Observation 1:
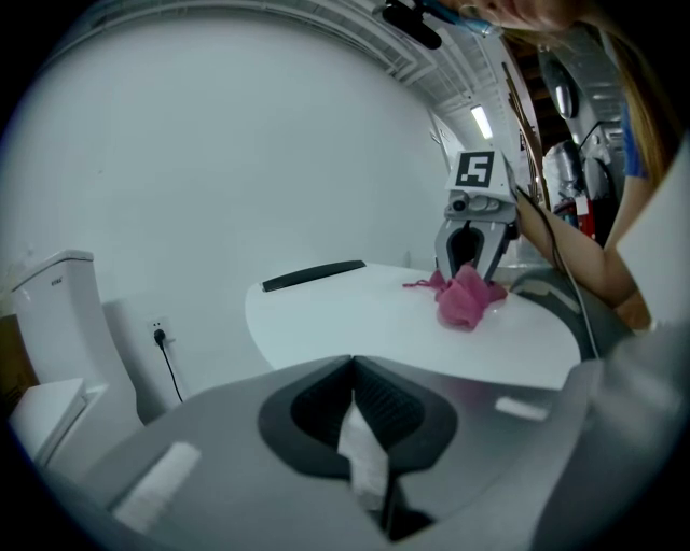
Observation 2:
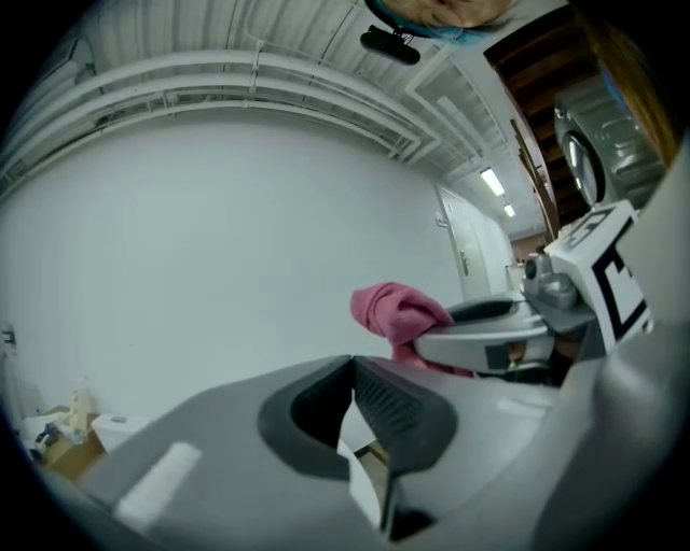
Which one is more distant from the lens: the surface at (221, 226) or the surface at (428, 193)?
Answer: the surface at (428, 193)
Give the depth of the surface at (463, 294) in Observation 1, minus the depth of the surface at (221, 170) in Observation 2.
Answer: -591 millimetres
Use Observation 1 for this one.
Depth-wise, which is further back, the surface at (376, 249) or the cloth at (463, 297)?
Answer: the surface at (376, 249)
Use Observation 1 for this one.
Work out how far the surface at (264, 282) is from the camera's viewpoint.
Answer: 360 millimetres
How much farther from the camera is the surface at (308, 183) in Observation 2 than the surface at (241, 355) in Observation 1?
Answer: 508 millimetres
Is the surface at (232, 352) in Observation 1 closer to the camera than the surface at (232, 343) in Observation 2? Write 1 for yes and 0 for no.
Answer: 1
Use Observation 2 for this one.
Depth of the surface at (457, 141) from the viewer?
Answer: 1553 millimetres
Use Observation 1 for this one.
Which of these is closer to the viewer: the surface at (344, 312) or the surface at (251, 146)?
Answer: the surface at (344, 312)
